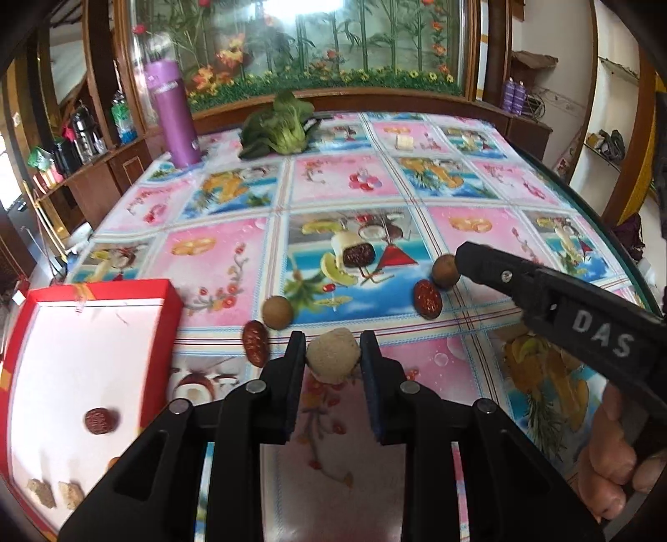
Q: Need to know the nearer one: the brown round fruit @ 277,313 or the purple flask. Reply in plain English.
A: Going with the brown round fruit.
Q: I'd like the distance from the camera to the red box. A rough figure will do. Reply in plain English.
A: It's 156 millimetres away.
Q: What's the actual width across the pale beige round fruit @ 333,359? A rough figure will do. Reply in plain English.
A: Around 25 millimetres across.
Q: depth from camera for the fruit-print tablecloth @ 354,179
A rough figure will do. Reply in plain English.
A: It's about 305 millimetres away.
